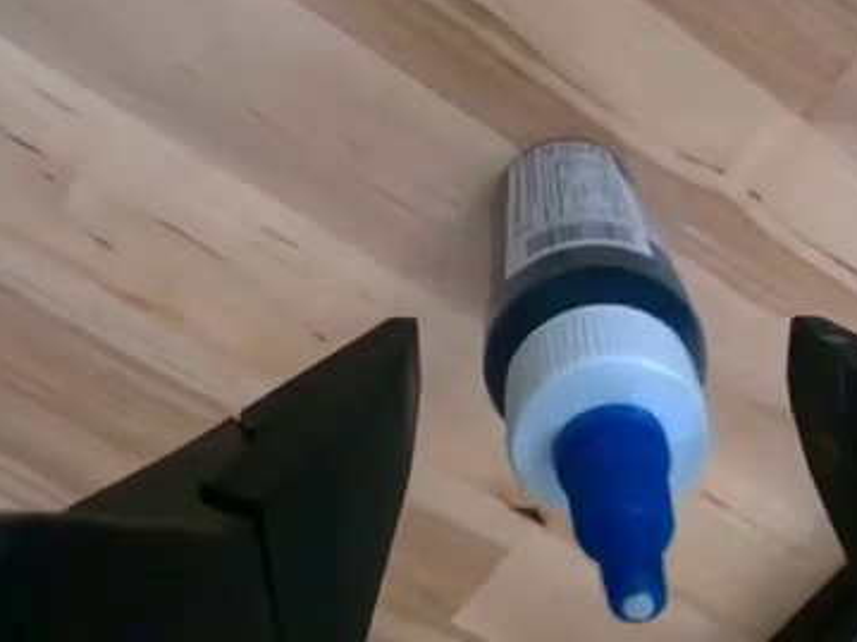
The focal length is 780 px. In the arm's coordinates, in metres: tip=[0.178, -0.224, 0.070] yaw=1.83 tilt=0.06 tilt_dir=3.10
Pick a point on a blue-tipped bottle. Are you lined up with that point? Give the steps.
Blue-tipped bottle: pixel (593, 342)
Spot straight below the gripper: (611, 346)
Error right in the image ≈ -0.003 m
Error up in the image ≈ 0.004 m
Image right, in the arm's axes = (cos(yaw), sin(yaw)) = (cos(1.83), sin(1.83)) = (-0.256, 0.967)
Image up, in the arm's axes = (-sin(yaw), cos(yaw)) = (-0.967, -0.256)
Move = error right * image right + error up * image up = -0.003 * (-0.256, 0.967) + 0.004 * (-0.967, -0.256) = (-0.003, -0.004) m
Target = tip + move = (0.178, -0.224) + (-0.003, -0.004) = (0.175, -0.228) m
Length of the move = sqrt((-0.003)^2 + (-0.004)^2) = 0.005 m
Lined up (within 0.02 m)? 0.005 < 0.02, so yes
